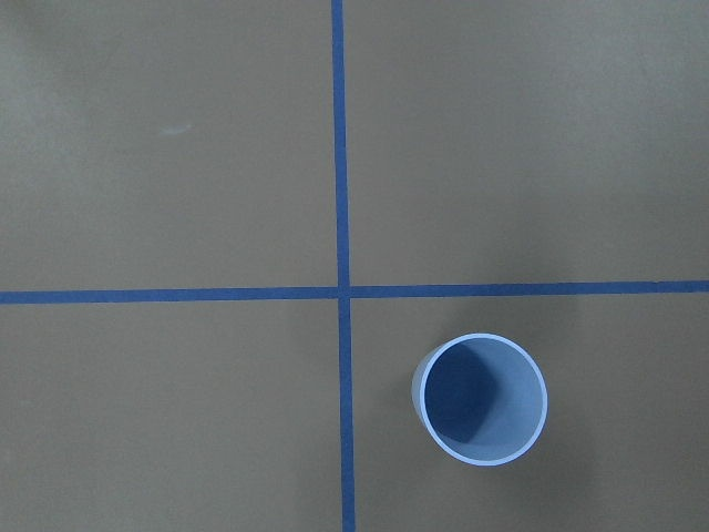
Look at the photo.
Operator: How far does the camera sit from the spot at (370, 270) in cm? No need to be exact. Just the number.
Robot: 40
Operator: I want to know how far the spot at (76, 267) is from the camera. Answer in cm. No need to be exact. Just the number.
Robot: 40
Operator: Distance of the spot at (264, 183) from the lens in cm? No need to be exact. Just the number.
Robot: 41
